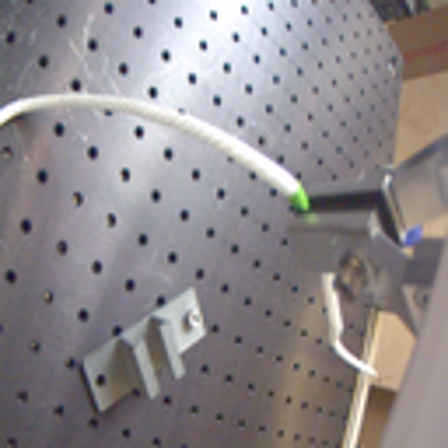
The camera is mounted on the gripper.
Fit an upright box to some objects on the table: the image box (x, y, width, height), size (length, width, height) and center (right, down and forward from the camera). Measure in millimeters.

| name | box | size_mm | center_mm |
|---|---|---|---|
| metal bracket | [84, 290, 122, 123] | [90, 31, 29] | [-47, 64, 235] |

